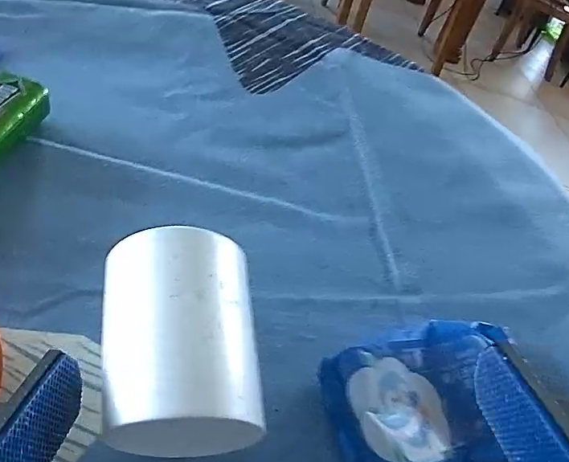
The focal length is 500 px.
which nearer point (526, 410) vs point (395, 235) = point (526, 410)
which nearer point (311, 173) vs point (42, 430) = point (42, 430)
which nearer point (394, 240) vs point (174, 238) = point (174, 238)
direct distance point (526, 410)–point (42, 430) (inches) = 4
point (180, 370) depth estimate (inches) = 4
range point (180, 370) to point (395, 235) (inches) = 5
point (311, 173) distance from point (394, 240) (inches) = 2
